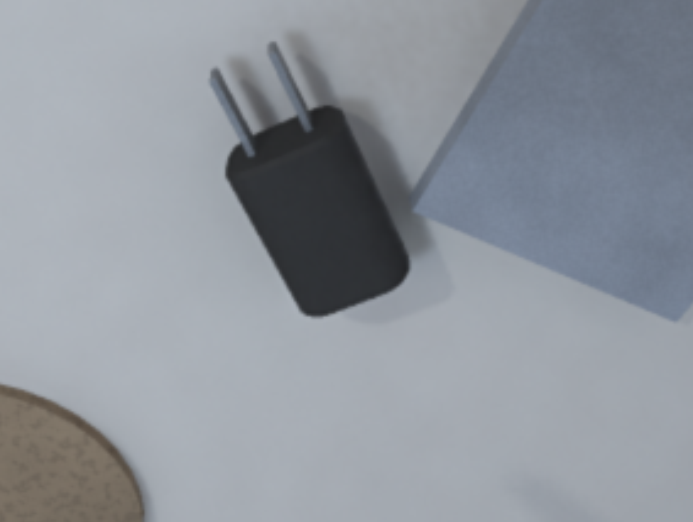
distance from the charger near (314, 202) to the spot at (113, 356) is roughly 2.9in
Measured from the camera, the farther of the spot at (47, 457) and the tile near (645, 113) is the spot at (47, 457).
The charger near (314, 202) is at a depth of 7.6in.
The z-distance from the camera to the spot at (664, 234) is 8.5in.
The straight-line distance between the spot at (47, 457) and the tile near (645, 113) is 6.6in.
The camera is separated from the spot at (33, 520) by 10.1in.
